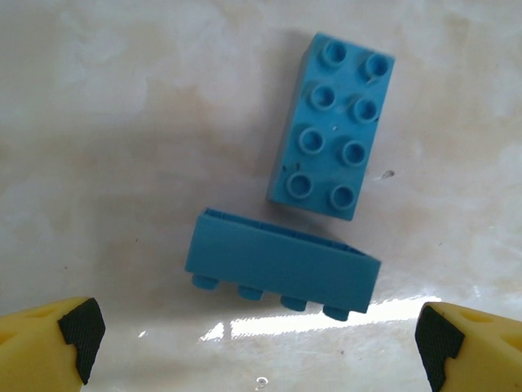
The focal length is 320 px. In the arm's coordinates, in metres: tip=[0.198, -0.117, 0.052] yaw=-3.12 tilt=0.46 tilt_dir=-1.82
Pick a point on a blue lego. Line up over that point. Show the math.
Blue lego: pixel (259, 256)
Where the gripper would land: (253, 301)
Offset right in the picture ≈ 0.002 m
Offset up in the picture ≈ 0.016 m
Picture right, in the arm's axes = (cos(yaw), sin(yaw)) = (cos(-3.12), sin(-3.12)) = (-1.000, -0.022)
Picture up, in the arm's axes = (-sin(yaw), cos(yaw)) = (0.022, -1.000)
Move = offset right × picture right + offset up × picture up = 0.002 × (-1.000, -0.022) + 0.016 × (0.022, -1.000) = (-0.002, -0.016) m
New position = tip + move = (0.198, -0.117) + (-0.002, -0.016) = (0.196, -0.133) m
Length of the move = √((-0.002)² + (-0.016)²) = 0.016 m
Lined up before the move (within 0.02 m)? 0.016 < 0.02, so yes
